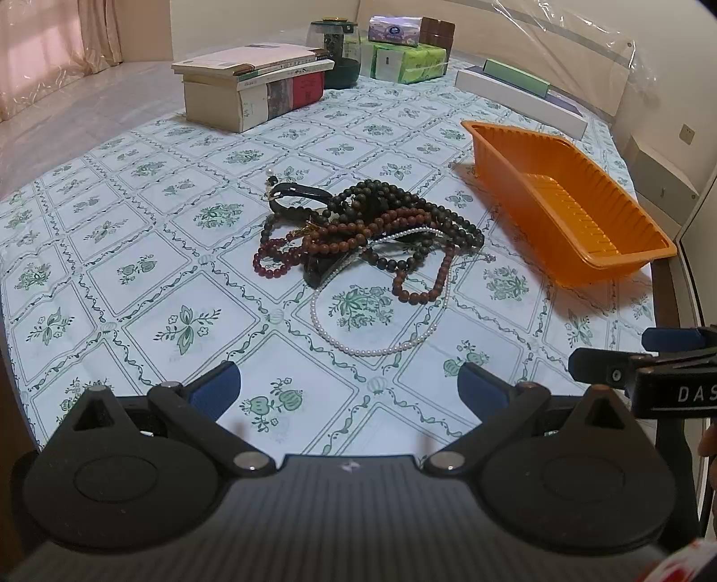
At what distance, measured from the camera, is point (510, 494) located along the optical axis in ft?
0.15

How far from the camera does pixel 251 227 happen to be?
0.30 metres

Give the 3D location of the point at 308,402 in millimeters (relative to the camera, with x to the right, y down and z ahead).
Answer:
(-25, 71, 193)

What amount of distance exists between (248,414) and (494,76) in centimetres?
96.4

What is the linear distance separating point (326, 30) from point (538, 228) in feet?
1.91

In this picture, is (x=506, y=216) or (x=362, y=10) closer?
(x=506, y=216)

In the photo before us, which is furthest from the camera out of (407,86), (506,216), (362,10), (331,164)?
(362,10)

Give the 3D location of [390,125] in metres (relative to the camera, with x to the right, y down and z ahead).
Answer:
(0.064, -0.254, 0.489)

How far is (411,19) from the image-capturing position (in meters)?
0.67

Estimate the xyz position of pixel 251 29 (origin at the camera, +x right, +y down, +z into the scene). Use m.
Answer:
(-0.437, -1.132, 1.117)

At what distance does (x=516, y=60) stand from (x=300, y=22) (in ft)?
3.63

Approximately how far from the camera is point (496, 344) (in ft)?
0.75

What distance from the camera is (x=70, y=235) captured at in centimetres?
26.7

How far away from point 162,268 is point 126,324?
61 millimetres

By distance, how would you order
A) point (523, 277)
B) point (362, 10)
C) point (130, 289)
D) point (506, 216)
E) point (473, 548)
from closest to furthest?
1. point (473, 548)
2. point (130, 289)
3. point (523, 277)
4. point (506, 216)
5. point (362, 10)

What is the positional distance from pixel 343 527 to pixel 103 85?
4.568 feet

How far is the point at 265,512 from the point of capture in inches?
1.79

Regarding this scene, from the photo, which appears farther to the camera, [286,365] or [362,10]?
[362,10]

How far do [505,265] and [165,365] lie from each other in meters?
0.29

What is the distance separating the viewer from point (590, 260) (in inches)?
8.63

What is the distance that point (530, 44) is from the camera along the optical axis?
1.14 metres

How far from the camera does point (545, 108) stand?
0.62 m

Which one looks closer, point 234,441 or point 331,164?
point 234,441
